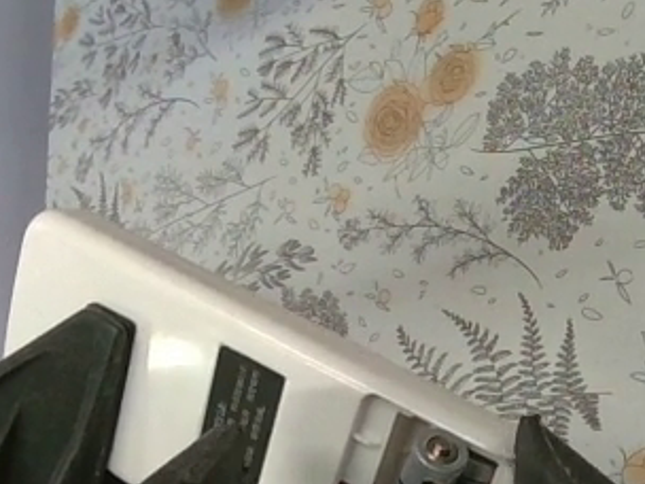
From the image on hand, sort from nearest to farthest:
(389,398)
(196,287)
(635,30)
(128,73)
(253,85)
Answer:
(389,398) < (196,287) < (635,30) < (253,85) < (128,73)

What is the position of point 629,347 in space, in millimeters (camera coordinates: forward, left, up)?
(329, -125, -42)

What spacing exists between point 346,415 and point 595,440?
211 millimetres

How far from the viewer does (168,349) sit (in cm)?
18.0

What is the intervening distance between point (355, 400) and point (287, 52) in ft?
1.275

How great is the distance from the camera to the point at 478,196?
39.7 cm

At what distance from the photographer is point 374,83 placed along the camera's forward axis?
1.510ft

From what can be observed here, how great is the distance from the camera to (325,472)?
0.526ft

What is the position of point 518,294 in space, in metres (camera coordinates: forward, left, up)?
(0.371, -0.089, -0.023)

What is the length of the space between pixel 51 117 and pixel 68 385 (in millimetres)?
581

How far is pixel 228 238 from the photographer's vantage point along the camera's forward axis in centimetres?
52.9

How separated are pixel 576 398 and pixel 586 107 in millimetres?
126

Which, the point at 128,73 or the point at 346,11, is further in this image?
the point at 128,73

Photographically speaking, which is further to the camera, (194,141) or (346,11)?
(194,141)

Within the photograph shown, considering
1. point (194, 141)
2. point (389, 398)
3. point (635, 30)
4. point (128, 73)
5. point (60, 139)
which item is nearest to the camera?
point (389, 398)

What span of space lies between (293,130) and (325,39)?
2.15 inches

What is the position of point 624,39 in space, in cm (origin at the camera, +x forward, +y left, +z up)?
(35.6, -12.9, 8.6)

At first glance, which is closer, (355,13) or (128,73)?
(355,13)

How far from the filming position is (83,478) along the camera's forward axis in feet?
0.613

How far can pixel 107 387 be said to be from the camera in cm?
18.3

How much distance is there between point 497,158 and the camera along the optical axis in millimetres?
393

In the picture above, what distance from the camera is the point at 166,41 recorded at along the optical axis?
61.7 centimetres

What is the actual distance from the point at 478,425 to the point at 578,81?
0.842 feet
